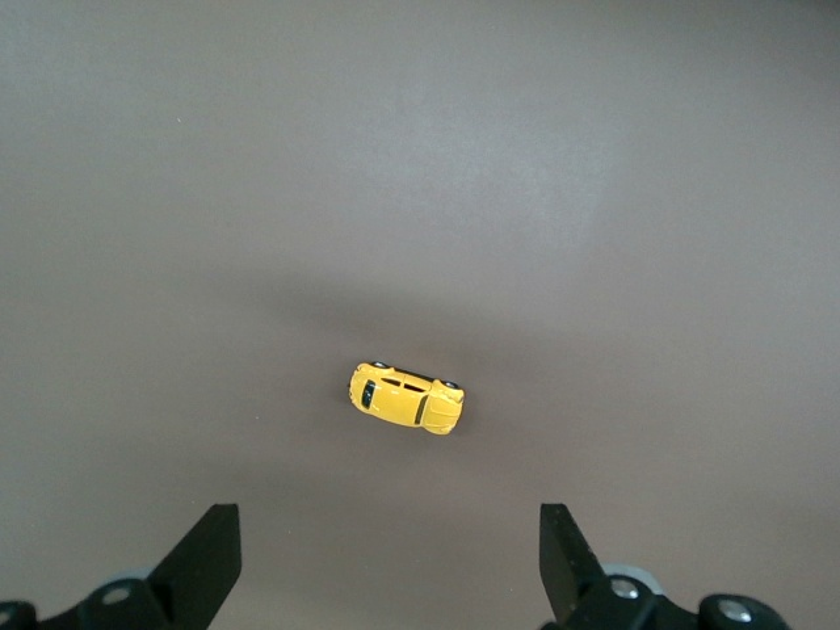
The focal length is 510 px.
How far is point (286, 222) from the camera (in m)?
0.464
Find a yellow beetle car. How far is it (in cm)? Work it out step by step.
Location: (400, 397)
Edge pixels: (351, 382), (459, 413)
Span in pixels = √((459 − 351)² + (413 − 382)²) = 112 px
Physical span ≈ 10.4 cm
Distance from the camera = focal length × physical span / span in pixels = 510 × 10.4 / 112 = 47.4 cm
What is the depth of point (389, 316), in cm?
47.6
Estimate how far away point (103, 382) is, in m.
0.497
